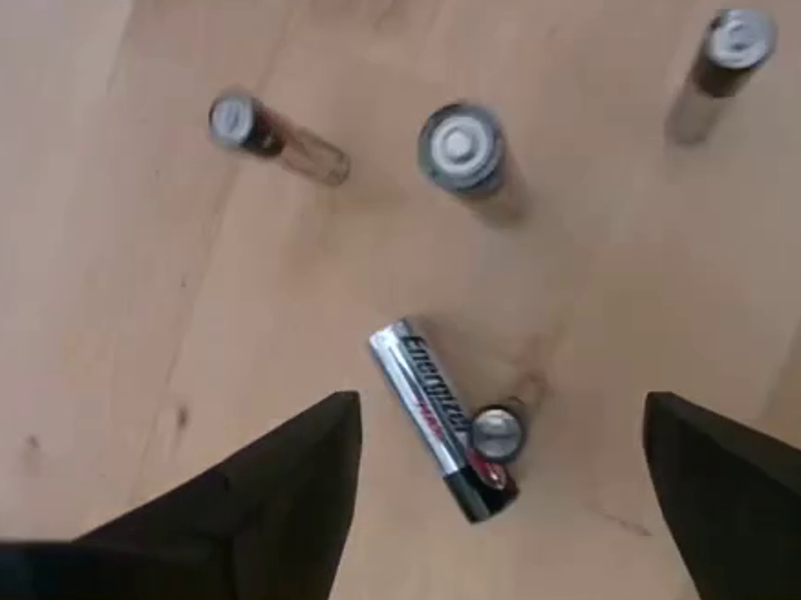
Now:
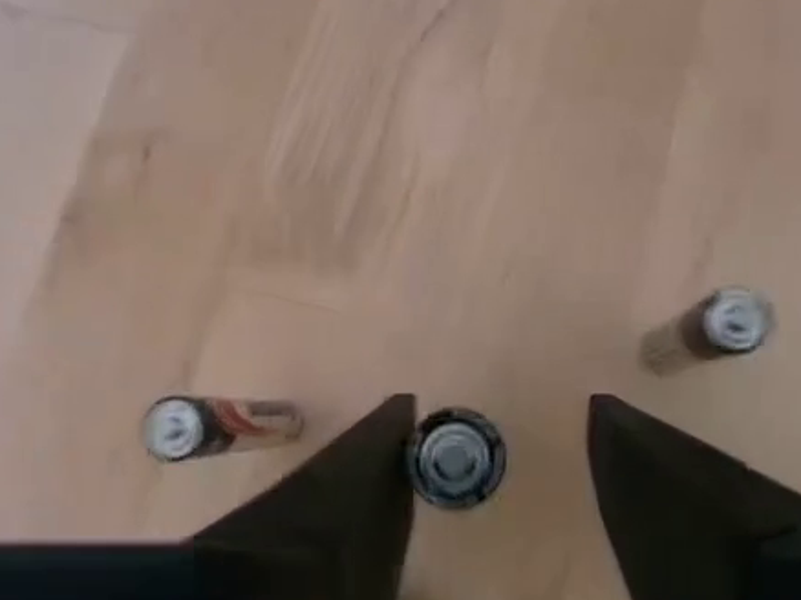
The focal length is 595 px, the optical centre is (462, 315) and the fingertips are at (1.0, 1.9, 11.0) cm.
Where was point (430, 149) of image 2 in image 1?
out of view
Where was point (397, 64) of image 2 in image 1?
out of view
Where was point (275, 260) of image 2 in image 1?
[333, 13]
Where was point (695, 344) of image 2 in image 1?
[707, 79]
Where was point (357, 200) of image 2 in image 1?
out of view
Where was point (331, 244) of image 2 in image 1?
out of view
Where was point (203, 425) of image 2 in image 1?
[254, 114]
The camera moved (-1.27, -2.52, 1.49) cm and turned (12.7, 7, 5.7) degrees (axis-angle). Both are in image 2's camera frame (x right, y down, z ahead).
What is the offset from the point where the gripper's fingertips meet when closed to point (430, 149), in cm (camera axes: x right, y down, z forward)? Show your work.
In image 1: out of view, so can't triangulate
Depth by eye ≈ 14.7 cm
Right of the camera = (x − centre x) × depth / focal length = (430 − 462) × 14.7 / 595 = -0.8 cm
Down from the camera = (y − centre y) × depth / focal length = (149 − 315) × 14.7 / 595 = -4.1 cm
From the fingertips = (right, down, depth) − fingertips = (-0.8, -4.1, 14.7) − (1.0, 1.9, 11.0) = (-1.8, -6.0, 3.7) cm
Between the fingers? no
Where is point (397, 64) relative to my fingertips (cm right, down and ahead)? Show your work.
In image 1: out of view, so can't triangulate
Depth by eye ≈ 15.2 cm
Right of the camera = (x − centre x) × depth / focal length = (397 − 462) × 15.2 / 595 = -1.7 cm
Down from the camera = (y − centre y) × depth / focal length = (64 − 315) × 15.2 / 595 = -6.4 cm
From the fingertips = (right, down, depth) − fingertips = (-1.7, -6.4, 15.2) − (1.0, 1.9, 11.0) = (-2.7, -8.3, 4.2) cm
Between the fingers? no
